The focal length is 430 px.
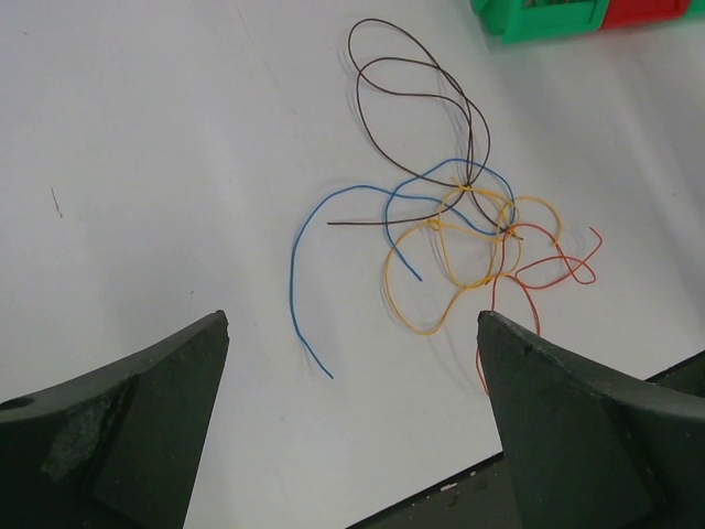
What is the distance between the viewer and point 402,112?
0.414 metres

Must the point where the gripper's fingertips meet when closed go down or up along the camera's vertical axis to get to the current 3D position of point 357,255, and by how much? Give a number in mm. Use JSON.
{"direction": "up", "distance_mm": 29}

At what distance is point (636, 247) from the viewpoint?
45.1 centimetres

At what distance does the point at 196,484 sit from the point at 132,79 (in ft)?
1.086

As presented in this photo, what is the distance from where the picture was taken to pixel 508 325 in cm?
12.3

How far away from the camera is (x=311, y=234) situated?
37.3 cm

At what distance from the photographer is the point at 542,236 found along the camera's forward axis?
0.426 m

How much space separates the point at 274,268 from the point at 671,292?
0.413 meters

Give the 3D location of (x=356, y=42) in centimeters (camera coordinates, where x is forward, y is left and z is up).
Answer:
(41.6, 0.0, 21.9)

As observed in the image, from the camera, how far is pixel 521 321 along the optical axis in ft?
1.329

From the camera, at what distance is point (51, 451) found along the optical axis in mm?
63

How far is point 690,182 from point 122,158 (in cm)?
58.6

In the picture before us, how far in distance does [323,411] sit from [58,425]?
301 mm

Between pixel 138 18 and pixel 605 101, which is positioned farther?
pixel 605 101

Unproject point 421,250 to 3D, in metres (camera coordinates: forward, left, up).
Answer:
(0.394, -0.059, 0.016)

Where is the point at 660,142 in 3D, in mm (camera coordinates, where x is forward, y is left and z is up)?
(484, -346, 142)

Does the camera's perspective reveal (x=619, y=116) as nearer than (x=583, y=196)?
No

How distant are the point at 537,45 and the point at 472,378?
36.5 cm

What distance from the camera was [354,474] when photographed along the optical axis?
0.347 metres

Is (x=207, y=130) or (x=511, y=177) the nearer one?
(x=207, y=130)

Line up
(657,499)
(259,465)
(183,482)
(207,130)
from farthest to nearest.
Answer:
(207,130) > (259,465) > (183,482) > (657,499)

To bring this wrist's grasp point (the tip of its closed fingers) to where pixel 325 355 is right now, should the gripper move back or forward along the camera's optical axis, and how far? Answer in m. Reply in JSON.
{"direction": "forward", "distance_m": 0.208}

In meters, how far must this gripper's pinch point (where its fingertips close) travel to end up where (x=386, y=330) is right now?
0.229

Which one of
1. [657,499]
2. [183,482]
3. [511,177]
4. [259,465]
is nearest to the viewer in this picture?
[657,499]

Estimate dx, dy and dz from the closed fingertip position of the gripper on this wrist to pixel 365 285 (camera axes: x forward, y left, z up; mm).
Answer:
(226, -9, 2)

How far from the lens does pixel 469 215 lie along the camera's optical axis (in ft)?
1.350

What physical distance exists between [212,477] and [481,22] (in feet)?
1.651
